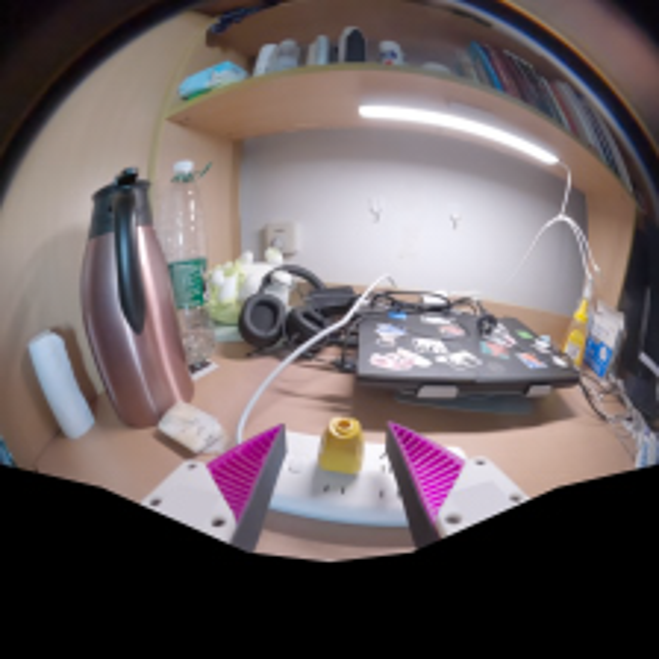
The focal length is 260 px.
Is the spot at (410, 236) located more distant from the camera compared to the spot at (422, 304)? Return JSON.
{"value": true}
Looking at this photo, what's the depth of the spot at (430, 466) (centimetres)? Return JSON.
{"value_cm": 9.6}
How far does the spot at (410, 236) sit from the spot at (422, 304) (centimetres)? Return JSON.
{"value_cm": 26.6}
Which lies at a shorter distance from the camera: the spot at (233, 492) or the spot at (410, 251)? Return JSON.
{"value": "spot at (233, 492)"}
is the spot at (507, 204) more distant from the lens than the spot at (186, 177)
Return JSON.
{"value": true}
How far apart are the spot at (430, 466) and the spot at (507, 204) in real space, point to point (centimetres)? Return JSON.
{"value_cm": 76.5}
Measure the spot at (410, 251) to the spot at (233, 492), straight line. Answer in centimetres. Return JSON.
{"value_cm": 68.7}
